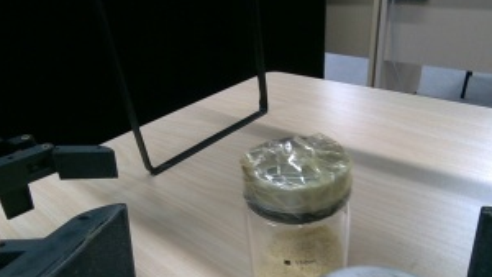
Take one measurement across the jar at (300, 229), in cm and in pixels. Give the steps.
Actual size ≈ 5.4 cm
Edges: (249, 234), (348, 226)
Apparent size = √((348 − 249)² + (234 − 226)²) = 99 px
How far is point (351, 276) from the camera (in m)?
0.12
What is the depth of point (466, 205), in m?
0.31
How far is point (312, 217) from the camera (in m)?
0.17
